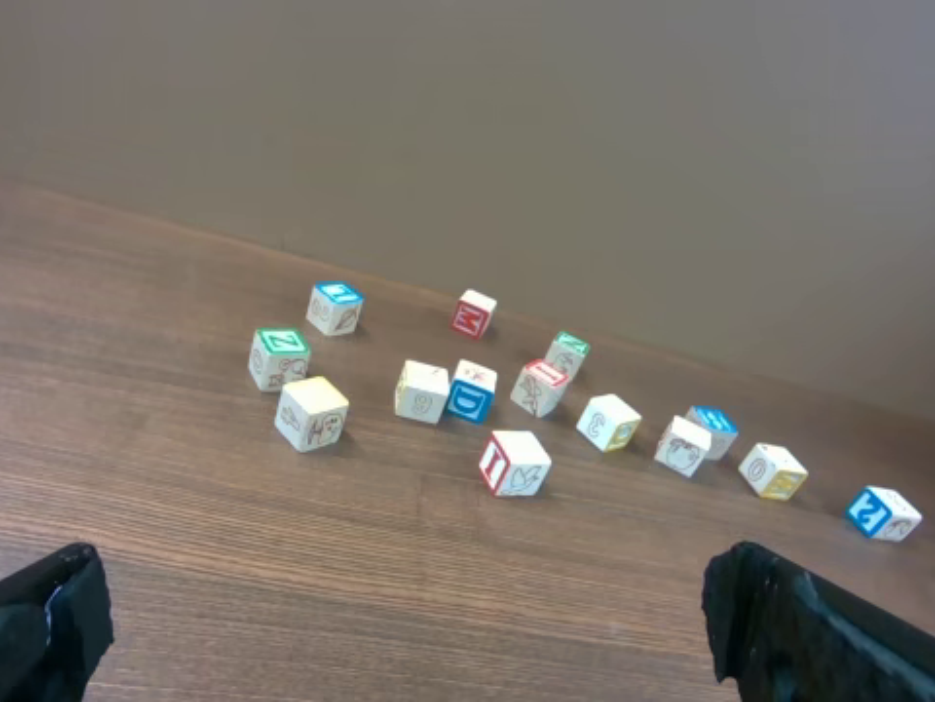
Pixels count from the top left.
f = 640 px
Robot self-check: advance 100 mm in gripper direction; still short of the pale cube @ <310, 418>? Return a boolean. Answer: true
Tell me the sideways distance I'd have to cover to line up with the pale cube @ <310, 418>. Answer in mm. Answer: 62 mm to the left
